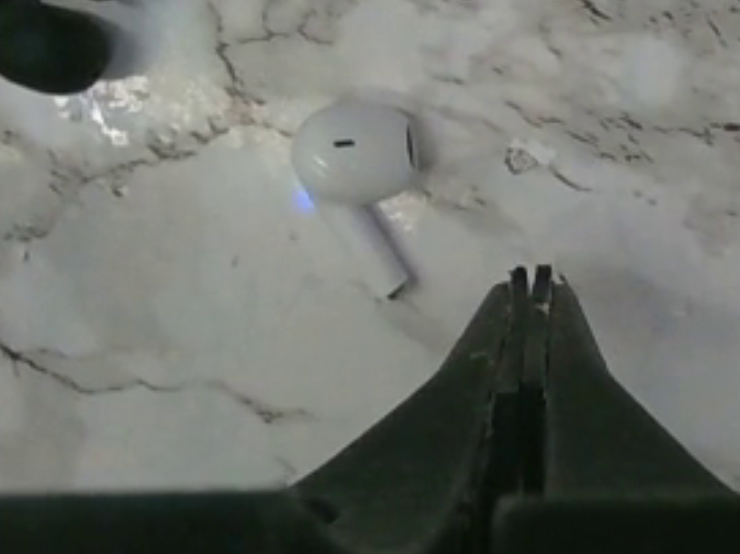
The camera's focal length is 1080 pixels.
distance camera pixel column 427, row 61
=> 161 mm.
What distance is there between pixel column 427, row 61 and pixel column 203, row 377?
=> 65 mm.
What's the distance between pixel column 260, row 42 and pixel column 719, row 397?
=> 91 mm.
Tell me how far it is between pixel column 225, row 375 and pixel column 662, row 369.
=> 72 mm.
